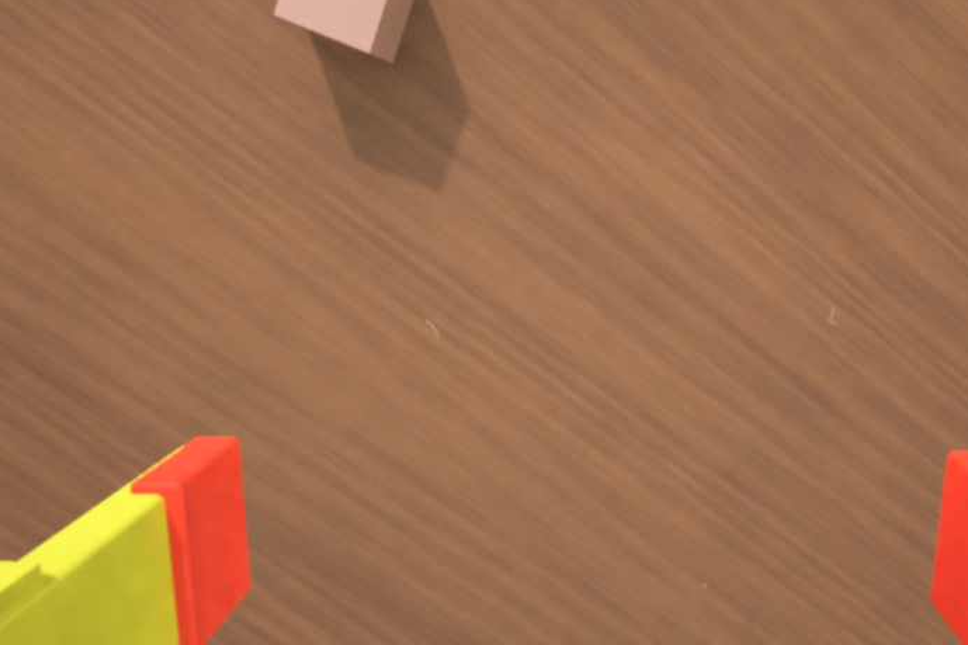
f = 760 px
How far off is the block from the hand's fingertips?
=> Approximately 16 centimeters
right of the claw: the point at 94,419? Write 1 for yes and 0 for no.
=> 0
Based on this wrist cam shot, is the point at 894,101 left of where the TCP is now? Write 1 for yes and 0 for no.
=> 0
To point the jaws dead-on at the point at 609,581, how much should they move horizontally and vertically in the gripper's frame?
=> 0 centimeters right, then 10 centimeters down
